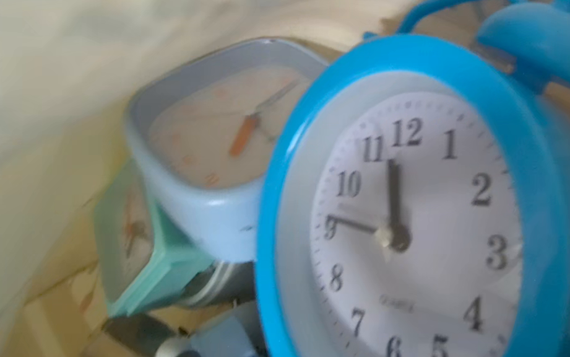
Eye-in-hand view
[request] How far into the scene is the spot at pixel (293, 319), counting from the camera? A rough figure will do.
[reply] 13 centimetres
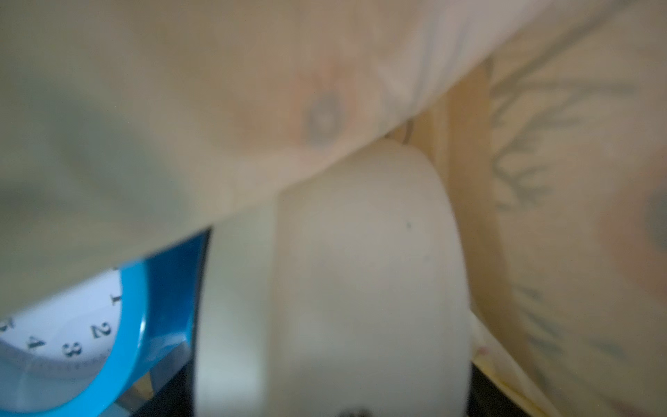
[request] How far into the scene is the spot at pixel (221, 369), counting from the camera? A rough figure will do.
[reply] 5 centimetres
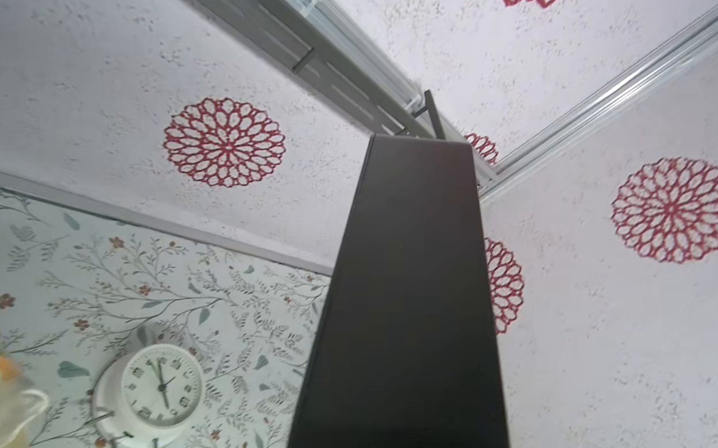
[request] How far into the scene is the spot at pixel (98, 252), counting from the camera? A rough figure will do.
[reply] 55 centimetres
